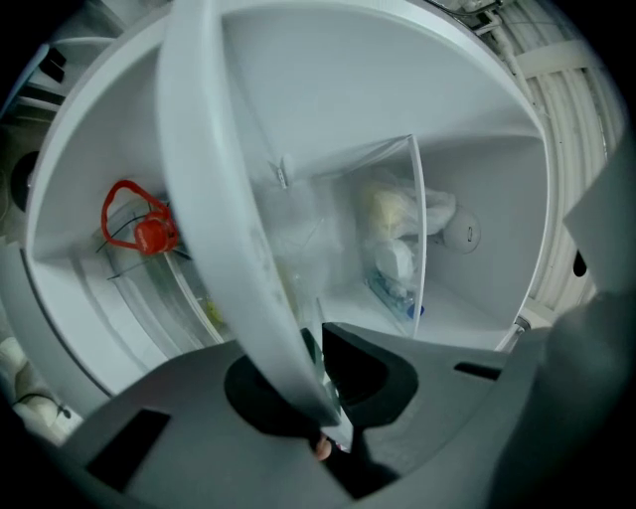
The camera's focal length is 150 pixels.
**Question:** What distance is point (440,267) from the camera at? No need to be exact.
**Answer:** approximately 0.39m

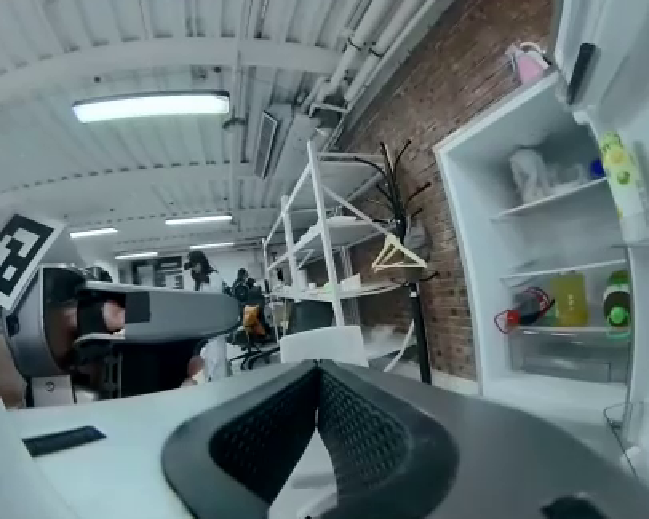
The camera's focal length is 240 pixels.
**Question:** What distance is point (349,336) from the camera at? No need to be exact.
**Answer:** approximately 1.29m

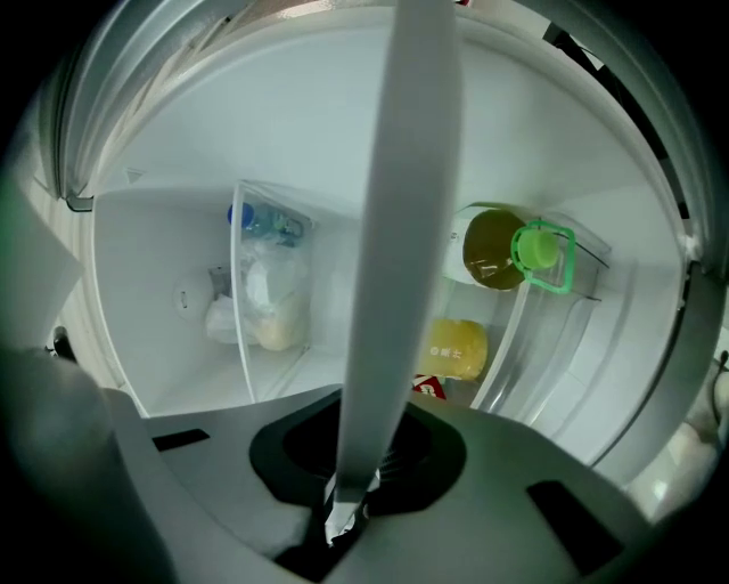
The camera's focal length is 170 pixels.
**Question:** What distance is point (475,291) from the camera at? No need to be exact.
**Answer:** approximately 0.38m

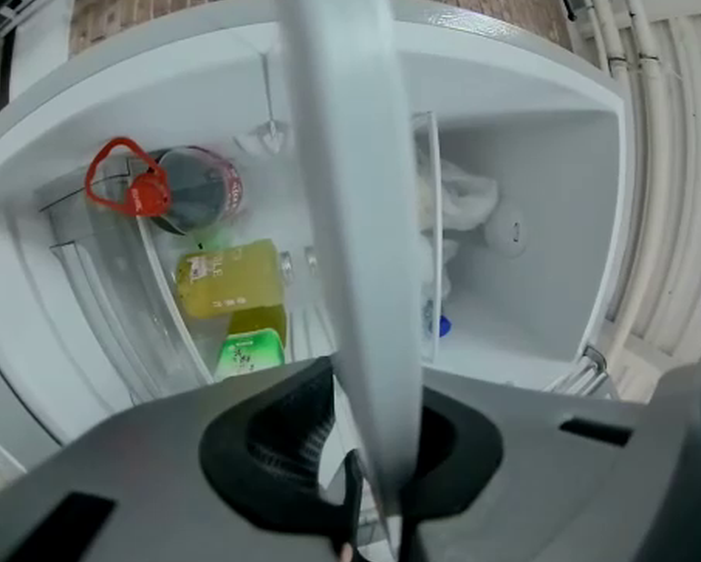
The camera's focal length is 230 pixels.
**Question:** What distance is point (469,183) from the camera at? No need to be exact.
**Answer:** approximately 0.38m

